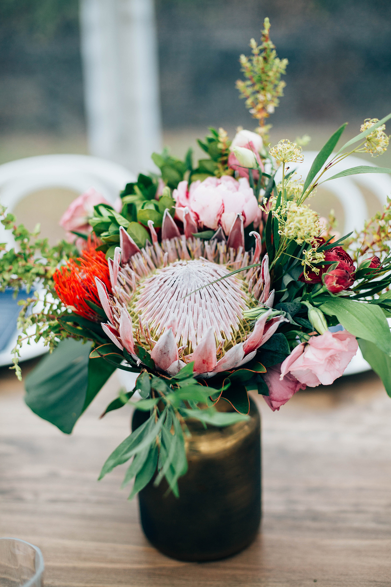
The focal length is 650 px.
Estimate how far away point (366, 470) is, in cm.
72.1
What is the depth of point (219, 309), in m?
0.56
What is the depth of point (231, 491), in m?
0.60
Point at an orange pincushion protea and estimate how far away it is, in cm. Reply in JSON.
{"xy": [82, 281], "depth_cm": 56.3}
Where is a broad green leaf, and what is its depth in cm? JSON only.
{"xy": [65, 384], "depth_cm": 67.4}
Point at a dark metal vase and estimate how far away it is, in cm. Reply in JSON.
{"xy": [208, 494], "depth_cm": 59.4}
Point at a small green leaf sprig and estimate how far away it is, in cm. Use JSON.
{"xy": [262, 79], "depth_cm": 62.4}
